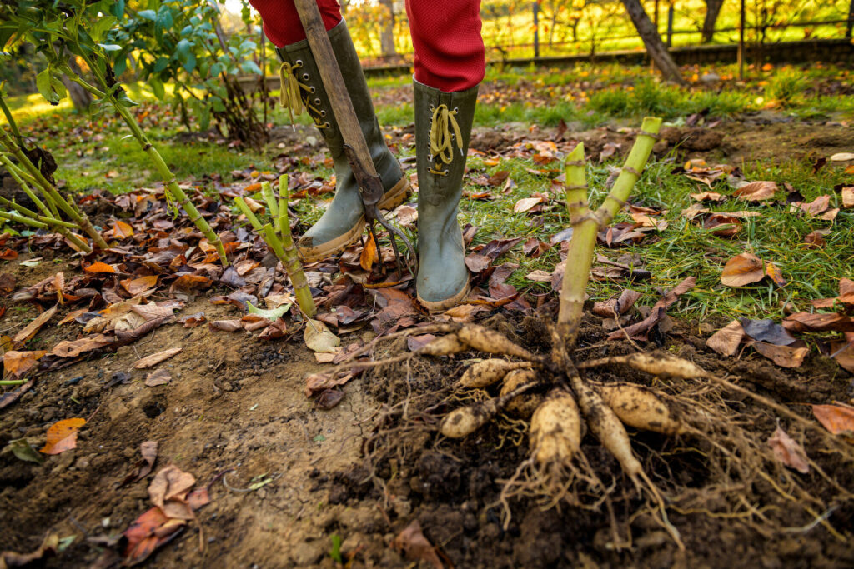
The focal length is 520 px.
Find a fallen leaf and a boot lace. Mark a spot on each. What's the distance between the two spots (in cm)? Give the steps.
Fallen leaf: at (767, 331), depth ≈ 64.8 cm
Boot lace: at (443, 138), depth ≈ 74.5 cm
Gap across the image ≈ 48.6 cm
Depth gap = 74.5 - 64.8 = 9.7 cm
Total distance = √(gap across the image² + depth gap²) = √(48.6² + 9.7²) = 49.6 cm
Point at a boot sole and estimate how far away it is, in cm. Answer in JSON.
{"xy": [357, 228], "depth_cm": 86.4}
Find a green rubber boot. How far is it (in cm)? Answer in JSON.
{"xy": [321, 112], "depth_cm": 81.9}
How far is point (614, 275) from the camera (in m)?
0.793
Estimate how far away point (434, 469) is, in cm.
50.5
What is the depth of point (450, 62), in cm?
69.4
